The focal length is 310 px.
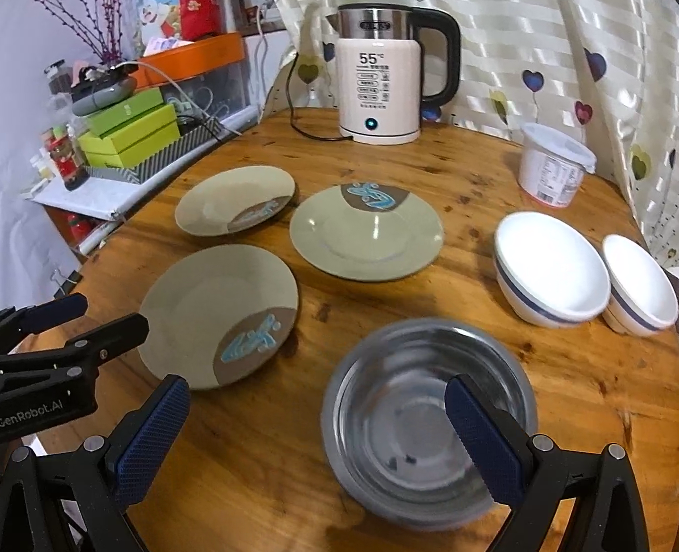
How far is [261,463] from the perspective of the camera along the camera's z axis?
16.8 cm

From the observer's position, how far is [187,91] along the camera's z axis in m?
0.525

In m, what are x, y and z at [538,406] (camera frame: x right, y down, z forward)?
(0.152, 0.095, 0.181)

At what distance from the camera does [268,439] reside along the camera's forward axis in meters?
0.180

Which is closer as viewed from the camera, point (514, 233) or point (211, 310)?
point (514, 233)

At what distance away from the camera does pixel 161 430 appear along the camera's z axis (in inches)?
2.93

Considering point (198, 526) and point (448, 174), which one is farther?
point (448, 174)

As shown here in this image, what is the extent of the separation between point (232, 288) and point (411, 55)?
0.415 meters

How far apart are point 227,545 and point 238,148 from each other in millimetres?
553

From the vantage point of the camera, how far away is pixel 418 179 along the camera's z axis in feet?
1.268

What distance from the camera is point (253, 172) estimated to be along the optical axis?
15.20 inches

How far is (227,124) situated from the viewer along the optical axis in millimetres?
607

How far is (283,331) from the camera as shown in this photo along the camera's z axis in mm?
222

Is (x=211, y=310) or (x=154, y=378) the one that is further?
(x=211, y=310)

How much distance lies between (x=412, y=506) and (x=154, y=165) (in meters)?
0.597

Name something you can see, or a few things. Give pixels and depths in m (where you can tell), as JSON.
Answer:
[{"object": "kettle", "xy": [379, 99], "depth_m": 0.411}, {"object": "white tub", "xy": [554, 169], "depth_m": 0.307}, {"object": "heart-print curtain", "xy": [591, 24]}, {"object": "steel bowl", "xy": [426, 429], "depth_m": 0.180}, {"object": "round worktop", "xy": [266, 524], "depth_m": 0.139}]

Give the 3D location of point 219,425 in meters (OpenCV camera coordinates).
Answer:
(-0.083, 0.105, 0.186)

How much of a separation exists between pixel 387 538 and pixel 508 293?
185 millimetres
